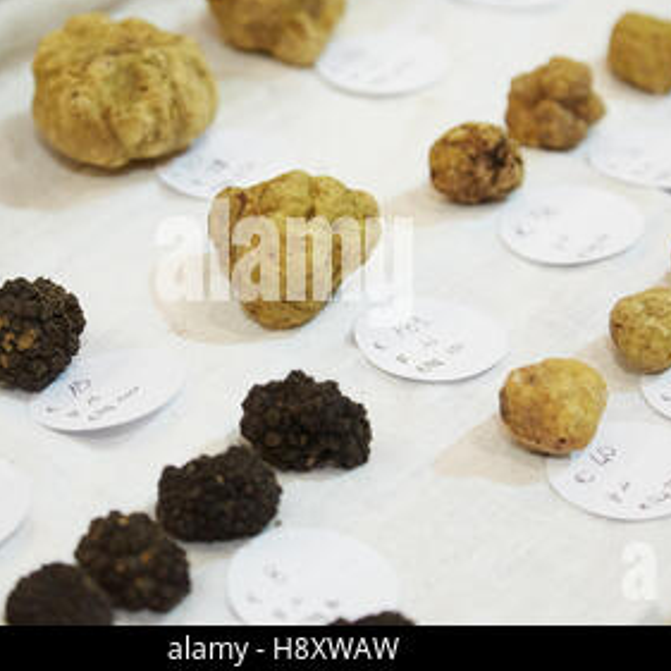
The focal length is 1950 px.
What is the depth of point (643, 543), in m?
0.594
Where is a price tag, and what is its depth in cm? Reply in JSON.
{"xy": [309, 579], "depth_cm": 57.8}
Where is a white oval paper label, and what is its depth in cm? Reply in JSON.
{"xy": [633, 471], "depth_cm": 61.6}
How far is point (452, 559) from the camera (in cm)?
58.9
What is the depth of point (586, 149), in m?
0.774
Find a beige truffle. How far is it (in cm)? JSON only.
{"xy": [120, 91], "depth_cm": 73.7}
